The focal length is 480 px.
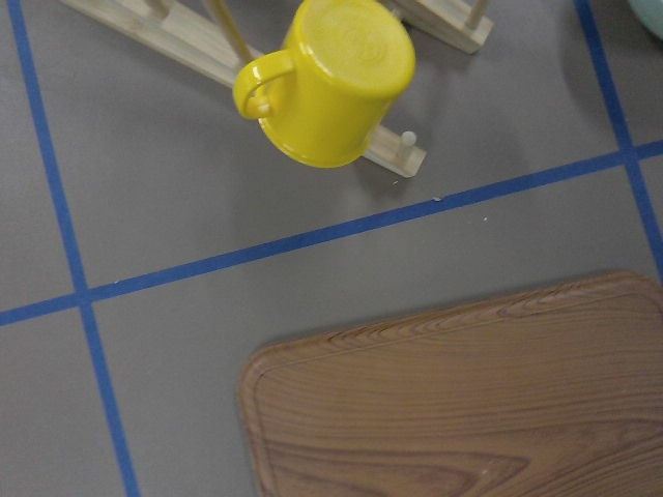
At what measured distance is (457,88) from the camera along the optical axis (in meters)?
0.34

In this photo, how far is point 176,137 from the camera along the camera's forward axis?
34.9cm

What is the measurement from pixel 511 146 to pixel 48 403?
380 mm

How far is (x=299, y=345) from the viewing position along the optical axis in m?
0.33

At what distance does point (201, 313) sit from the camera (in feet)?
1.13

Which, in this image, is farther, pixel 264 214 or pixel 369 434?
pixel 264 214

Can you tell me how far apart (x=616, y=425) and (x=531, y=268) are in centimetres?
11.4

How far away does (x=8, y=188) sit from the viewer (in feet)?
1.17

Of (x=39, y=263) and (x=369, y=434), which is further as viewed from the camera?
(x=39, y=263)

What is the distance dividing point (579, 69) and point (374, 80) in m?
0.19

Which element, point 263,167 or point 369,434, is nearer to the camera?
point 369,434

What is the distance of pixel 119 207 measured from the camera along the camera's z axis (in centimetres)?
35.1

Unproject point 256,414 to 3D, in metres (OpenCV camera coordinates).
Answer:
(-0.051, 0.112, 0.327)

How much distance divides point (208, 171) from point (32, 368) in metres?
0.19

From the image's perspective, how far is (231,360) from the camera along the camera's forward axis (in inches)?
13.47

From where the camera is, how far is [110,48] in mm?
354

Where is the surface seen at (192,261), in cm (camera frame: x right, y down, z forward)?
(-10.0, 0.8, 34.7)

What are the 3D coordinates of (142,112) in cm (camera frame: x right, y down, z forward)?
(-13.8, -10.1, 35.1)

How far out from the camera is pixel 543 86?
0.34 meters

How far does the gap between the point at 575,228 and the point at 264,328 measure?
0.23 metres

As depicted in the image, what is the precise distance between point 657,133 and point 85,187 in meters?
0.41
